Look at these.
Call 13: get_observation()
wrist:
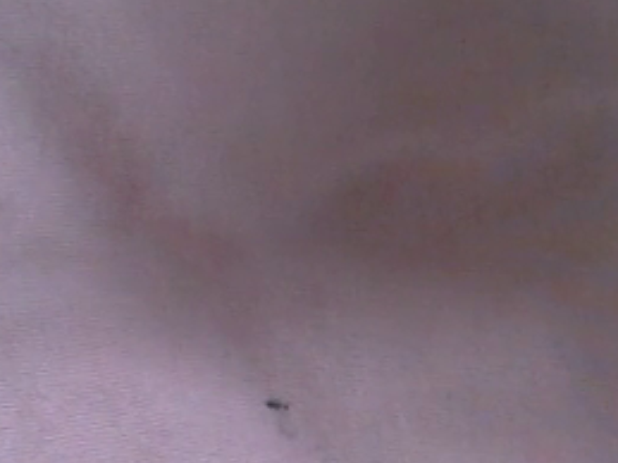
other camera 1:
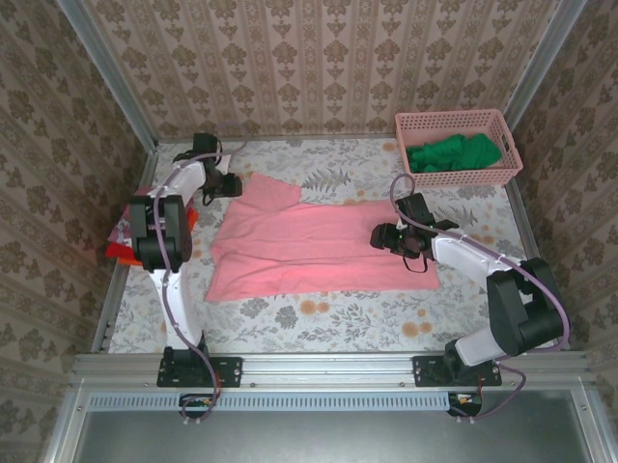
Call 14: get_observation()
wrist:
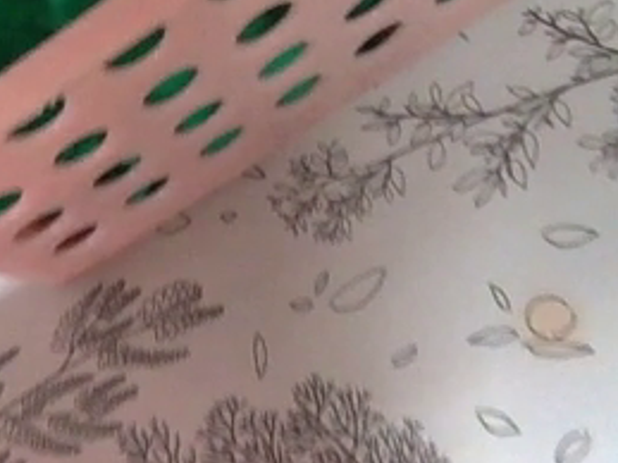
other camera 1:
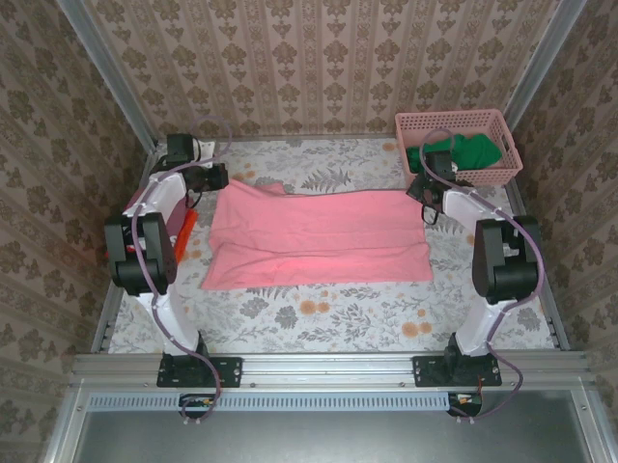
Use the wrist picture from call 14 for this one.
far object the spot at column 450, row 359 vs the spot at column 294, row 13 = spot at column 450, row 359
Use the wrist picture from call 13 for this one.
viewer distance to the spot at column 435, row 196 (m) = 0.135
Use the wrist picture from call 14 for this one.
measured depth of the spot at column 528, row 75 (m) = 0.172
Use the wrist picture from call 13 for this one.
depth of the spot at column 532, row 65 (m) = 0.133
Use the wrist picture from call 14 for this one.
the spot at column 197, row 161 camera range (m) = 0.154
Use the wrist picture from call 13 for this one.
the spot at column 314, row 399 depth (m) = 0.139
